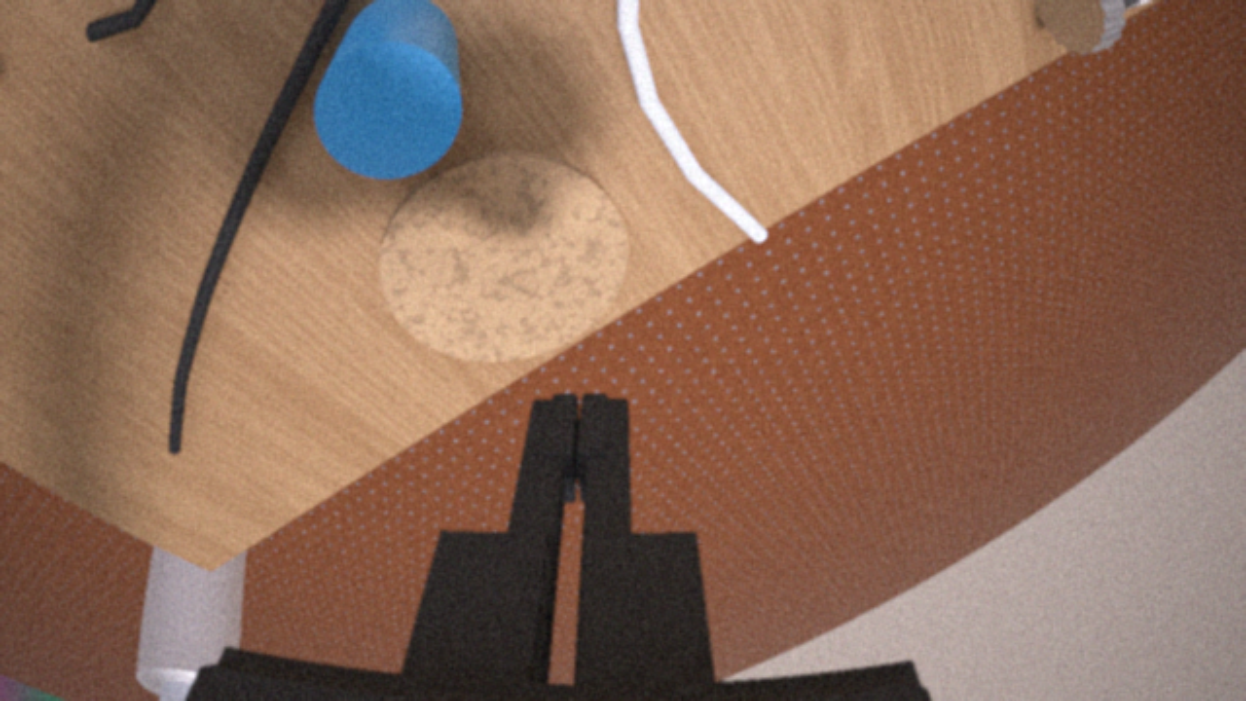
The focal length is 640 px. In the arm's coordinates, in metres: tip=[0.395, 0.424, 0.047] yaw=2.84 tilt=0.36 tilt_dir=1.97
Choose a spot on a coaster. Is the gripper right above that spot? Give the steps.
Coaster: pixel (503, 256)
Going straight down, the gripper lands at: (532, 228)
Gap right in the image ≈ -0.011 m
Gap up in the image ≈ -0.009 m
Image right, in the arm's axes = (cos(yaw), sin(yaw)) = (cos(2.84), sin(2.84)) = (-0.955, 0.297)
Image up, in the arm's axes = (-sin(yaw), cos(yaw)) = (-0.297, -0.955)
Move = gap right × image right + gap up × image up = -0.011 × (-0.955, 0.297) + (-0.009) × (-0.297, -0.955) = (0.013, 0.005) m
New position = tip + move = (0.395, 0.424) + (0.013, 0.005) = (0.408, 0.429) m
Length of the move = √(0.013² + 0.005²) = 0.014 m
Lined up (within 0.02 m)? 0.014 < 0.02, so yes
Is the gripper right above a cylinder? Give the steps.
Cylinder: pixel (392, 90)
Going straight down, the gripper lands at: (532, 228)
Gap right in the image ≈ -0.031 m
Gap up in the image ≈ 0.071 m
Image right, in the arm's axes = (cos(yaw), sin(yaw)) = (cos(2.84), sin(2.84)) = (-0.955, 0.297)
Image up, in the arm's axes = (-sin(yaw), cos(yaw)) = (-0.297, -0.955)
Move = gap right × image right + gap up × image up = -0.031 × (-0.955, 0.297) + 0.071 × (-0.297, -0.955) = (0.009, -0.077) m
New position = tip + move = (0.395, 0.424) + (0.009, -0.077) = (0.404, 0.347) m
Length of the move = √(0.009² + (-0.077)²) = 0.078 m
Lined up (within 0.02 m)? 0.078 ≥ 0.02, so no
